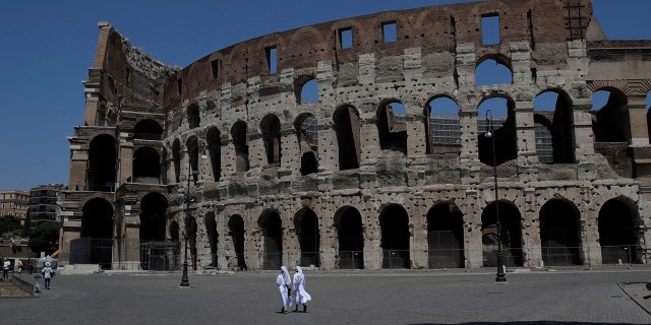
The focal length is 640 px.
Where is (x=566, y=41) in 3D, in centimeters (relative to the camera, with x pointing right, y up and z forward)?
(1233, 623, 3288)

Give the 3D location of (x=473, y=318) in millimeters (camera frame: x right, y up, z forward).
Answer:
(2695, -2843, 11680)

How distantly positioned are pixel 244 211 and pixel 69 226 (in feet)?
52.8

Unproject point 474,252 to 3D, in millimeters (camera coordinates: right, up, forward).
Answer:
(7388, -4463, 31797)

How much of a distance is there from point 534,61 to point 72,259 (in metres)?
32.7

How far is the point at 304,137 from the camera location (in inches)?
1619

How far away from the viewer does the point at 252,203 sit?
37.4m

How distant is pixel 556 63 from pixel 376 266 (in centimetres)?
1392

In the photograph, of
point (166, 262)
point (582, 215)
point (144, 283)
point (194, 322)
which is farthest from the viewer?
point (166, 262)

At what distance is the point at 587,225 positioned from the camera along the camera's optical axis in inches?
1233

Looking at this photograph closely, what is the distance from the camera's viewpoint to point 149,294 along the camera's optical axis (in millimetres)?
20422

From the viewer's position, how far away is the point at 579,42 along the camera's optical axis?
32.7 meters

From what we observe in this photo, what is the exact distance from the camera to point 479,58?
1313 inches

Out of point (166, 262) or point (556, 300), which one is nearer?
point (556, 300)

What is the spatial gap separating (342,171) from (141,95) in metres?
28.5

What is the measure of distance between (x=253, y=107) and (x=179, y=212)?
9.72 metres

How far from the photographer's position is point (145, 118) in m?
47.6

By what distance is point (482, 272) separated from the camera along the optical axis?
2803cm

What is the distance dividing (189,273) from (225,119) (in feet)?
32.4

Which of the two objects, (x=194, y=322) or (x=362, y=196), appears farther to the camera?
(x=362, y=196)

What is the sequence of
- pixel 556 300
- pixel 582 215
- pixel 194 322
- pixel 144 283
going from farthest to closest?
pixel 582 215
pixel 144 283
pixel 556 300
pixel 194 322

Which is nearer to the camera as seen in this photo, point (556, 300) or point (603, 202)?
point (556, 300)

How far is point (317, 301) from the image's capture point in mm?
16531
